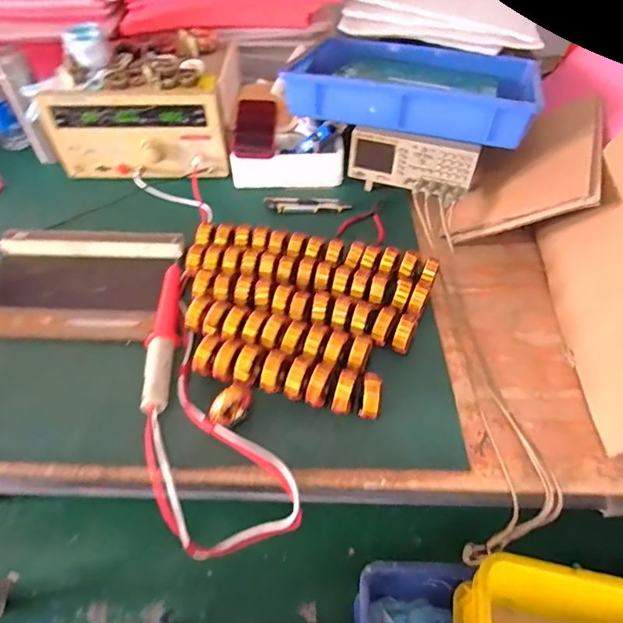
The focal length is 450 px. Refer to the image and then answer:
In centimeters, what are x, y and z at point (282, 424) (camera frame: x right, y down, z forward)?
(-3.7, 14.5, 58.4)

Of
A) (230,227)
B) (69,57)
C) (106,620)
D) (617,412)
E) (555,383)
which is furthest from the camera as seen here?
(106,620)

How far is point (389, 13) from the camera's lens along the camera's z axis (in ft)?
2.922

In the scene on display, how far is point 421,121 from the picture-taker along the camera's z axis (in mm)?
729

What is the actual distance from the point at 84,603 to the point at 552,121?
4.555 feet

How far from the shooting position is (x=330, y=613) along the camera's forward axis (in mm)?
1019

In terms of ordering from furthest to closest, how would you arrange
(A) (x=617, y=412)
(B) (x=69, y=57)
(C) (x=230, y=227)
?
(B) (x=69, y=57), (C) (x=230, y=227), (A) (x=617, y=412)

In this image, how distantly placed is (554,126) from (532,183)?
167 mm

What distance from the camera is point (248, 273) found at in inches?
26.25

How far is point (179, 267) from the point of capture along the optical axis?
711 mm

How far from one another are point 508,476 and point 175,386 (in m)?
0.419

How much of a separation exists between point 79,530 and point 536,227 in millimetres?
1216

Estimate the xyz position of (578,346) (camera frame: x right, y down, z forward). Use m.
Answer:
(0.365, 0.048, 0.622)

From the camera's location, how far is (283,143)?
881 millimetres

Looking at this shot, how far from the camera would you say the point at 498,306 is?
2.273ft

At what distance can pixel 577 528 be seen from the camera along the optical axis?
111.4 cm

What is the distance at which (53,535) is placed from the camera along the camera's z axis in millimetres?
1107

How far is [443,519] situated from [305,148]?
2.850ft

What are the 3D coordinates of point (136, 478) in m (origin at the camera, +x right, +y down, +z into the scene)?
(-0.203, 0.194, 0.528)

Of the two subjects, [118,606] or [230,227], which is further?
[118,606]

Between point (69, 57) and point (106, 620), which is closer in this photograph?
point (69, 57)

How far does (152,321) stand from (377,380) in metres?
0.324

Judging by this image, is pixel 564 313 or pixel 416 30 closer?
pixel 564 313
